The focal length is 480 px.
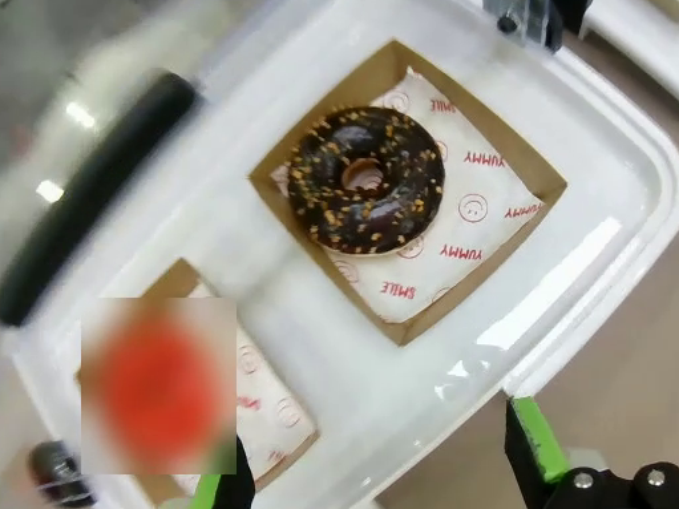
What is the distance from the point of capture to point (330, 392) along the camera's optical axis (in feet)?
0.917

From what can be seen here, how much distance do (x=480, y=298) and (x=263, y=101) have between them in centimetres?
19.8

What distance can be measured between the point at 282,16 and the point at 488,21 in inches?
5.90

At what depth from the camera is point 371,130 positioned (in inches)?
10.61

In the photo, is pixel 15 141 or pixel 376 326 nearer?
pixel 376 326

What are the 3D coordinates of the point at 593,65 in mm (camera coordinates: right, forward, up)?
(173, 280, 129)

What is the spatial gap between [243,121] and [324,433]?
21.6 centimetres

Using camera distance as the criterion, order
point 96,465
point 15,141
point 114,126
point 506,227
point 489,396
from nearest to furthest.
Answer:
point 114,126 → point 489,396 → point 506,227 → point 96,465 → point 15,141

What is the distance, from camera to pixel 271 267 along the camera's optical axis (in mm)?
300

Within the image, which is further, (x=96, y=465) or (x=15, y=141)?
(x=15, y=141)

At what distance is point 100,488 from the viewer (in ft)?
0.965

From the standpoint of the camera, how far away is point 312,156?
0.271 m

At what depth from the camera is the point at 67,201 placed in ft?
0.366

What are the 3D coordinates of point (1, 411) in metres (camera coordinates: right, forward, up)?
(-0.312, 0.352, -0.143)

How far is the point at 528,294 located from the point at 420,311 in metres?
0.063

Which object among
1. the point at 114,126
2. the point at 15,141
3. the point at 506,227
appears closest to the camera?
the point at 114,126

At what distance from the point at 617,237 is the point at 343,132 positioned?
172 mm

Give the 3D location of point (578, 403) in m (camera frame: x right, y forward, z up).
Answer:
(0.143, 0.254, -0.087)

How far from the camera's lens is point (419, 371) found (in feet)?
0.882

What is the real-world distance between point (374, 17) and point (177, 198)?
190mm

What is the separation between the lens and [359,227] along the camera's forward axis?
26.0 centimetres

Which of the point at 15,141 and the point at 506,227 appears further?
the point at 15,141

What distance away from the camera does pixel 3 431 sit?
0.349 metres
